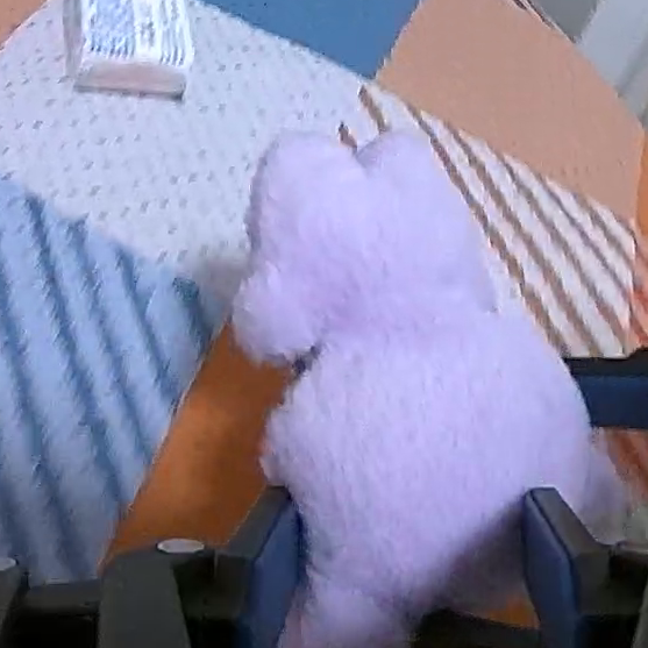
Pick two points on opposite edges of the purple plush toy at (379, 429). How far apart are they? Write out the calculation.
Real size ≈ 6.5 cm
Edge pixels: (261, 445), (582, 404)
Size in pixels = √((582 - 261)² + (445 - 404)²) = 324 px
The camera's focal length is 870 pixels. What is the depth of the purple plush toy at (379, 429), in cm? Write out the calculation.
Distance from the camera = focal length × real size / size in pixels = 870 × 6.5 / 324 = 17.5 cm
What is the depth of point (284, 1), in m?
0.352
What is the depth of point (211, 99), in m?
0.300
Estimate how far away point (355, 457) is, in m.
0.150
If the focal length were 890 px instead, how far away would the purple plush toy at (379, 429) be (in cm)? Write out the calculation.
Distance from the camera = focal length × real size / size in pixels = 890 × 6.5 / 324 = 17.9 cm
